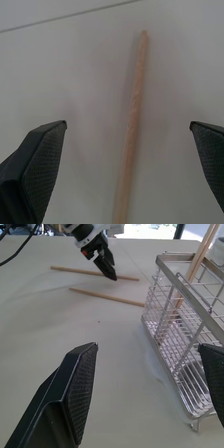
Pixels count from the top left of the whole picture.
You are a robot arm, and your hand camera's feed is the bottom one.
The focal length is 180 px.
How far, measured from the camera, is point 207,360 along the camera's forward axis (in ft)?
0.291

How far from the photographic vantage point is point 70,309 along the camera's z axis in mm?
380

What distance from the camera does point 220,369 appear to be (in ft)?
0.248

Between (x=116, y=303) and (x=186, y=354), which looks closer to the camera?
(x=186, y=354)

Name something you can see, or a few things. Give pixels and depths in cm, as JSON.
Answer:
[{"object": "basket", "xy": [197, 331], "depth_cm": 20.2}]

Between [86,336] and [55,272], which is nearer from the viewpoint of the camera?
[86,336]

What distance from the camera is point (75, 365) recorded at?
0.071 m

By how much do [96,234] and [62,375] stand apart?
364 millimetres

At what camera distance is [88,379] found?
0.272 ft

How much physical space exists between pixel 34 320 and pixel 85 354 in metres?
0.300

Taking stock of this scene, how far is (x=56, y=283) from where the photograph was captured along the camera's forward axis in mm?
442

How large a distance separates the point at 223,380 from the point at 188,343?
0.178 m

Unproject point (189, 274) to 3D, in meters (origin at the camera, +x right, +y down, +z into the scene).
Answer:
(0.123, -0.098, 0.286)

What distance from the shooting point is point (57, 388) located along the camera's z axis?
0.062 meters

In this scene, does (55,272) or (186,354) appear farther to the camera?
(55,272)

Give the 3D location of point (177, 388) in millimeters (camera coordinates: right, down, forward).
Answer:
(93, 74, 256)

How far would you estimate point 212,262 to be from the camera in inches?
10.46

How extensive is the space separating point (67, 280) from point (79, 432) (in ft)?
1.429
